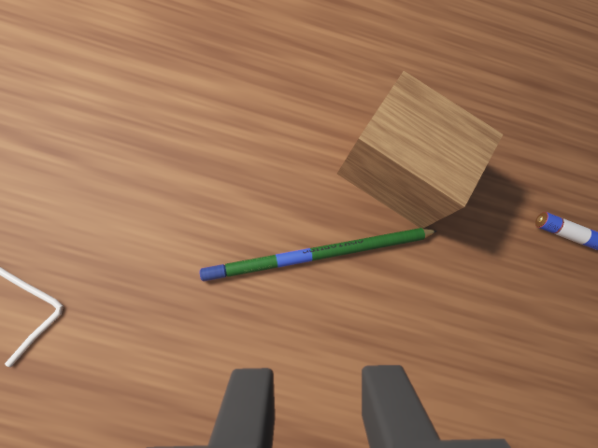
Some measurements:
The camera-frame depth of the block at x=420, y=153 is 18.8 centimetres.
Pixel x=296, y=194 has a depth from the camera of 22.5 centimetres.
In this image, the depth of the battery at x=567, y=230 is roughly 23.1 centimetres.
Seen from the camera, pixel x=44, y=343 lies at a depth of 19.0 centimetres.
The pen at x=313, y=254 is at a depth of 21.0 centimetres.
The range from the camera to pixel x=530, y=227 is 24.0 centimetres.
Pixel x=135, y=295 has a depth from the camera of 20.0 centimetres.
